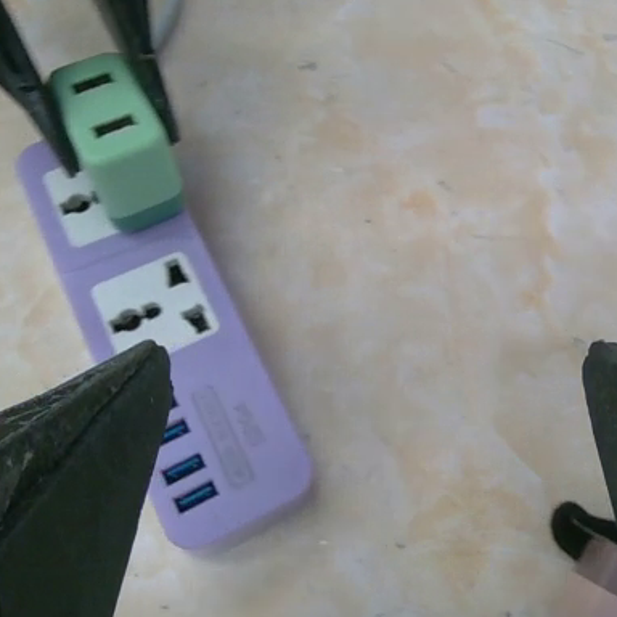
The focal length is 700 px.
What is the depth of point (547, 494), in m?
0.25
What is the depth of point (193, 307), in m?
0.24
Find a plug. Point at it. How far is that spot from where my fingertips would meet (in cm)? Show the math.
Where the fingertips would meet: pixel (381, 363), depth ≈ 14.9 cm
Plug: pixel (118, 140), depth ≈ 20.7 cm
Forward = object depth − fingertip depth = 20.7 − 14.9 = 5.8 cm
Right of the fingertips ≈ -8.1 cm
Down from the fingertips ≈ -5.8 cm
Total distance = √(forward² + right² + down²) = √(5.8² + (-8.1)² + (-5.8)²) = 11.5 cm
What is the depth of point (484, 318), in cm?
27.4
